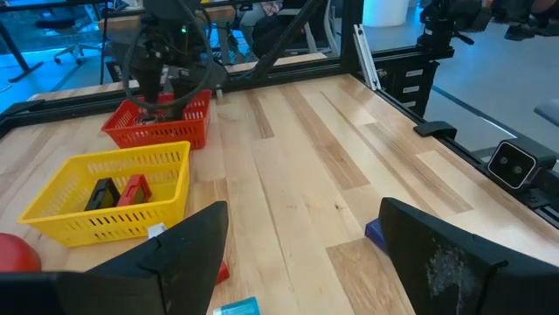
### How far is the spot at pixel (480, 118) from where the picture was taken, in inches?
Approx. 80.6 inches

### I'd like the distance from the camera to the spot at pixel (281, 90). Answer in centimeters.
Approx. 62.2 centimeters

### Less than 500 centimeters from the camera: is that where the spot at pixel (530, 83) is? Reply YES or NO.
YES

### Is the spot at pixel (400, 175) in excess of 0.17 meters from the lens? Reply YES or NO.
YES

